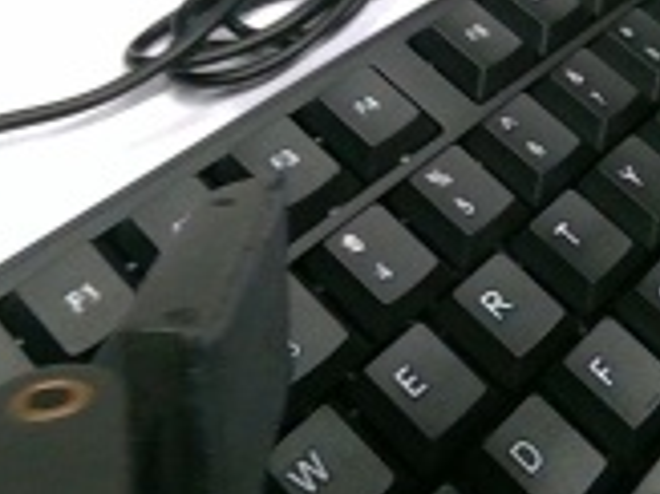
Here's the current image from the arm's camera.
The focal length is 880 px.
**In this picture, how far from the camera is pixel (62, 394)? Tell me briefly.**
The z-distance from the camera to pixel (62, 394) is 2.9 inches.

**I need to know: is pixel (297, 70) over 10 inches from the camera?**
No

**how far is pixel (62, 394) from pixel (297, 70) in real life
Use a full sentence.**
Measured in 3D, the distance from pixel (297, 70) to pixel (62, 394) is 4.7 inches.

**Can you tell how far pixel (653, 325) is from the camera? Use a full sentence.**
As far as I can tell, pixel (653, 325) is 5.4 inches from the camera.

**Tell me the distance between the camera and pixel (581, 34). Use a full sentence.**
As far as I can tell, pixel (581, 34) is 6.8 inches from the camera.

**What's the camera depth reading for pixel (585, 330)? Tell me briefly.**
The depth of pixel (585, 330) is 5.6 inches.

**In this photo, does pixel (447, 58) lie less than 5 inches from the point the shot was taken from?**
No

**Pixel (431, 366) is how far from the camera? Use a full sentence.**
In this image, the depth of pixel (431, 366) is roughly 5.1 inches.

